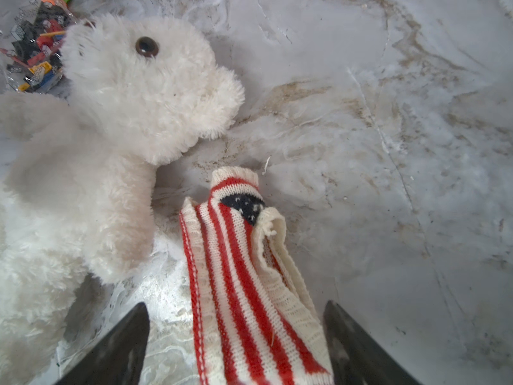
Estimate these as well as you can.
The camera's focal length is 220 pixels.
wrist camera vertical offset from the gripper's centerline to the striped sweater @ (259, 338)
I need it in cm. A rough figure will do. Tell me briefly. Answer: Approximately 5 cm down.
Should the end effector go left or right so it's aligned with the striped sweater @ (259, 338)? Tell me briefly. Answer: Going by the photo, right.
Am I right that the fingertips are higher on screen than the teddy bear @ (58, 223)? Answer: No.
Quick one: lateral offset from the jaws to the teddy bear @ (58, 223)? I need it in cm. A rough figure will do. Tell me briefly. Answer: It comes to 13 cm left.
